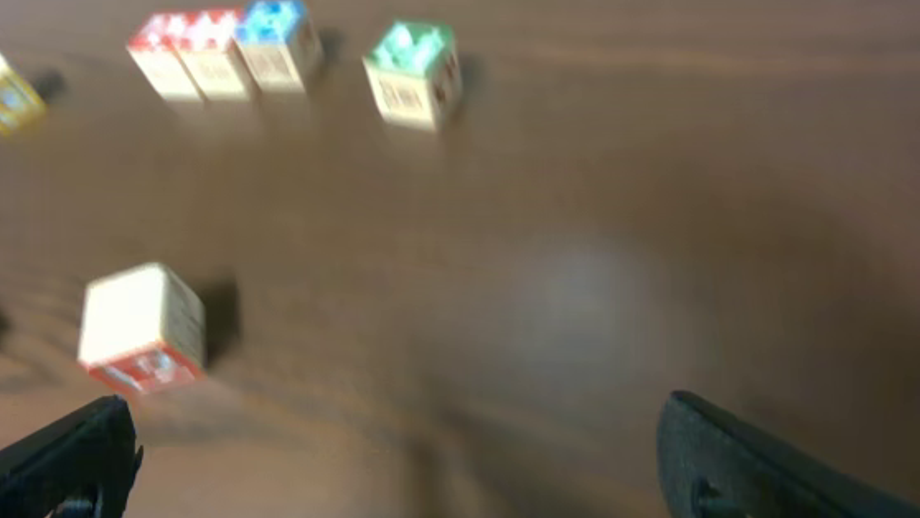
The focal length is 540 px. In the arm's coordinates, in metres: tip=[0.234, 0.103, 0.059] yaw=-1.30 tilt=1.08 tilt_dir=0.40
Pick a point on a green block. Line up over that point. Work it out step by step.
Green block: pixel (416, 43)
Spot straight below the gripper: (445, 510)
Gap right in the picture ≈ 0.003 m
Gap up in the picture ≈ 0.172 m
Picture right, in the arm's axes = (cos(yaw), sin(yaw)) = (cos(-1.30), sin(-1.30)) = (0.267, -0.964)
Picture up, in the arm's axes = (-sin(yaw), cos(yaw)) = (0.964, 0.267)
Move = gap right * picture right + gap up * picture up = 0.003 * (0.267, -0.964) + 0.172 * (0.964, 0.267) = (0.167, 0.043) m
New position = tip + move = (0.234, 0.103) + (0.167, 0.043) = (0.401, 0.146) m
Length of the move = sqrt(0.167^2 + 0.043^2) = 0.172 m
Lined up already (within 0.02 m)? 0.172 >= 0.02, so no
